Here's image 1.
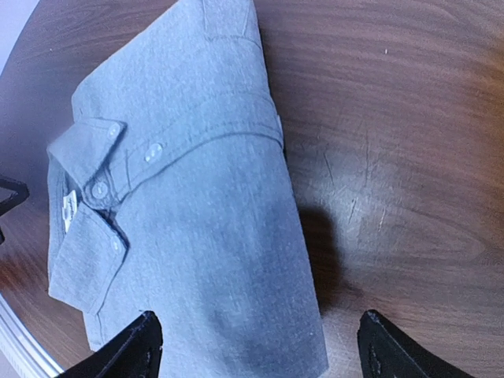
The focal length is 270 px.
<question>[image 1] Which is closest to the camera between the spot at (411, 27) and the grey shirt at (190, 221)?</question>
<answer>the grey shirt at (190, 221)</answer>
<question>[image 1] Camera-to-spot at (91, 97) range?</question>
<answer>approx. 196 millimeters</answer>
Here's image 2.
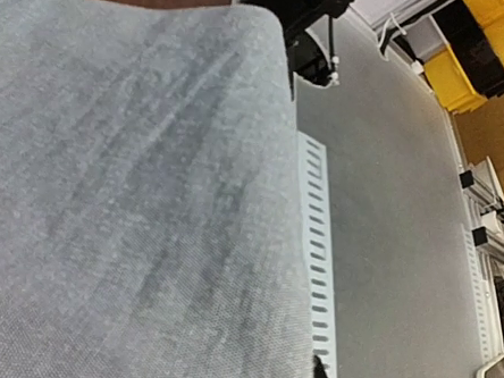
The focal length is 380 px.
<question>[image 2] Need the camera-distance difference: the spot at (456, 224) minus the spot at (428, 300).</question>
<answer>approx. 134 millimeters</answer>
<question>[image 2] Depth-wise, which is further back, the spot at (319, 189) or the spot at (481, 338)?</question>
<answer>the spot at (481, 338)</answer>
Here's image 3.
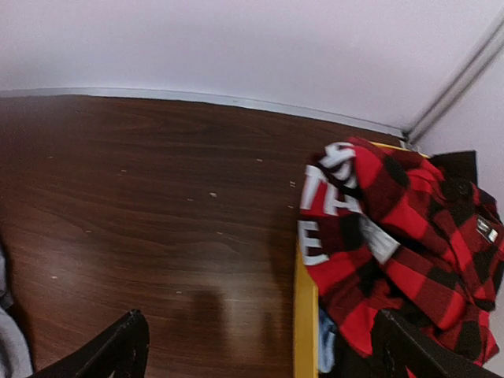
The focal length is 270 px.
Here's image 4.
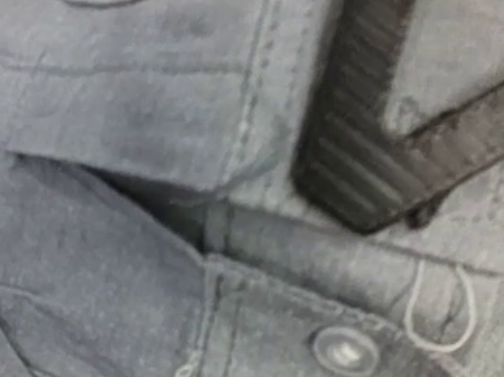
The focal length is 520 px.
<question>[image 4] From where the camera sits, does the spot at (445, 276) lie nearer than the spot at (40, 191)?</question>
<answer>yes</answer>
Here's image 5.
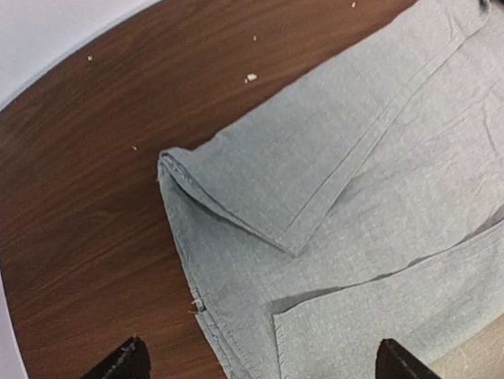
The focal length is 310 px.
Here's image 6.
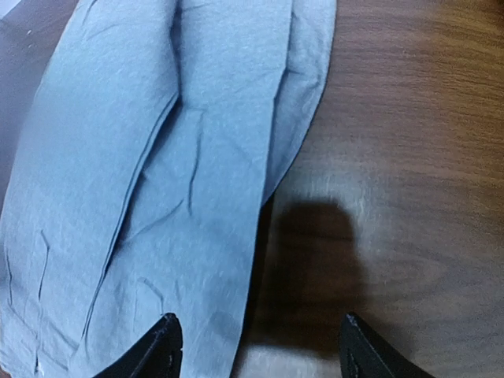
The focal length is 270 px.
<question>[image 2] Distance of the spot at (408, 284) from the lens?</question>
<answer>approx. 382 millimeters</answer>
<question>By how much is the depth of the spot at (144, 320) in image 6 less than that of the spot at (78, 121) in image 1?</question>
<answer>68 millimeters</answer>
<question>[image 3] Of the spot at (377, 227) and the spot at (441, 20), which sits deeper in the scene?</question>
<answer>the spot at (441, 20)</answer>
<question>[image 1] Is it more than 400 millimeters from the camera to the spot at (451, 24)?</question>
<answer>no</answer>
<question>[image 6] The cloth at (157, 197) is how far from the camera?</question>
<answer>approx. 133 millimeters</answer>
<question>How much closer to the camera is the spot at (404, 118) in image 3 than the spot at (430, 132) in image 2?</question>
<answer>150 millimeters</answer>
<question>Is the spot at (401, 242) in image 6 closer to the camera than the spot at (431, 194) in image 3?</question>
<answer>yes</answer>
